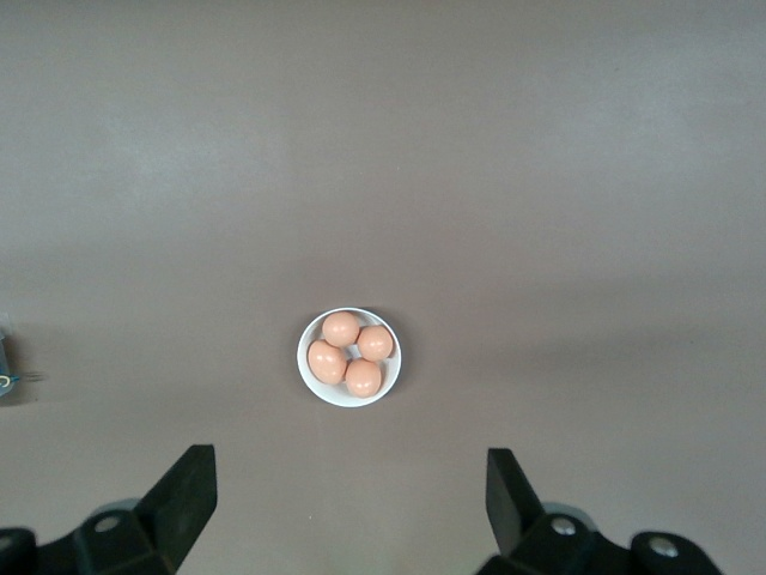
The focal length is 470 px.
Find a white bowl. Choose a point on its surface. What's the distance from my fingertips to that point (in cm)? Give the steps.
Where the fingertips would meet: at (355, 458), depth ≈ 16.4 cm
White bowl: at (333, 394), depth ≈ 54.5 cm
Forward = object depth - fingertip depth = 54.5 - 16.4 = 38.1 cm
Right of the fingertips ≈ -5.1 cm
Down from the fingertips ≈ 6.4 cm
Total distance = sqrt(forward^2 + right^2 + down^2) = sqrt(38.1^2 + (-5.1)^2 + 6.4^2) = 39.0 cm
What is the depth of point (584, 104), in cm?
51.9
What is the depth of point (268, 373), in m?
0.584
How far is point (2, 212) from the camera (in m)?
0.550
